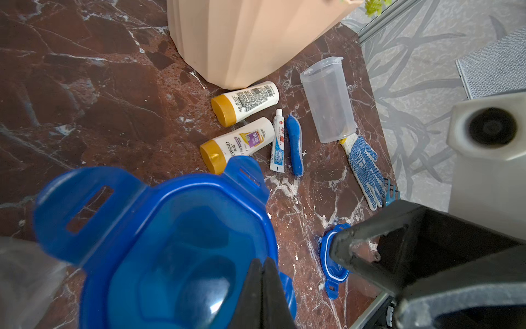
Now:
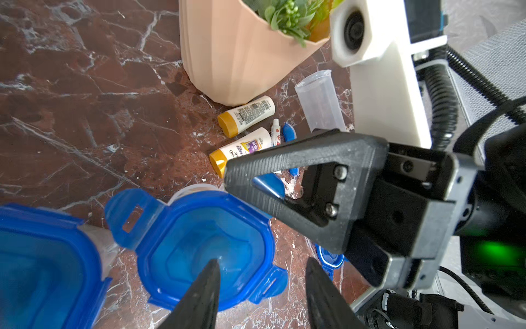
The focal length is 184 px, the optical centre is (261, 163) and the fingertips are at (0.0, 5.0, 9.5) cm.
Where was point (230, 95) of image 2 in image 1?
[228, 76]
